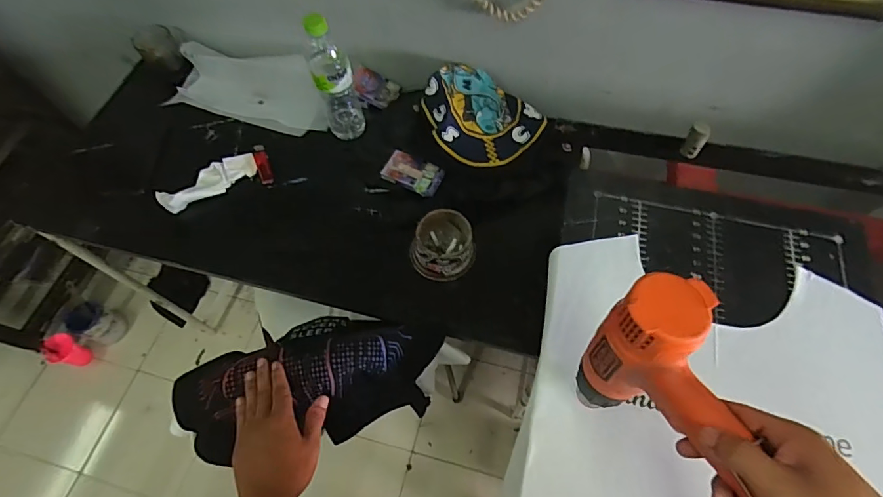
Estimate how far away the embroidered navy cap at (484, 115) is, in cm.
78.0
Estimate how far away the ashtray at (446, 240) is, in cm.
70.7
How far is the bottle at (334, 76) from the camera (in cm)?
74.8
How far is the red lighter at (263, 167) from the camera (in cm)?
81.9
